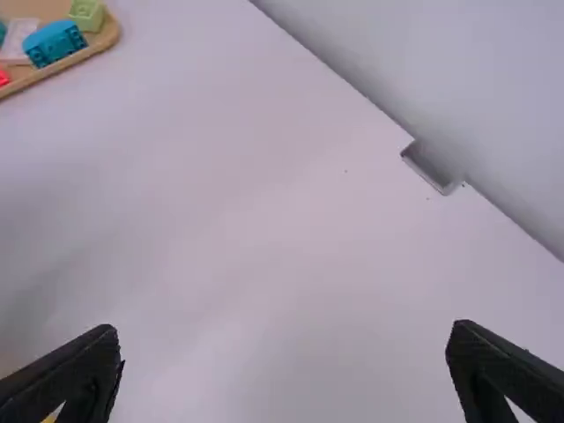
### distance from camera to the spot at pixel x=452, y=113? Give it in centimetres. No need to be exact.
Depth: 35 cm.

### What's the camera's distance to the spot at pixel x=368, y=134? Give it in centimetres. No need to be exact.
Close to 38 cm.

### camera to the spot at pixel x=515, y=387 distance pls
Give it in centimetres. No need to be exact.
The spot at pixel x=515, y=387 sits about 7 cm away.

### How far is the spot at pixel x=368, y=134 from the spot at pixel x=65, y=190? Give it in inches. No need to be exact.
Roughly 13 in.

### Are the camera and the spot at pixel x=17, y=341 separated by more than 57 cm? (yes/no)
no

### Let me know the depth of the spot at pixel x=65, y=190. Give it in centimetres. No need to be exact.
Looks like 34 cm.

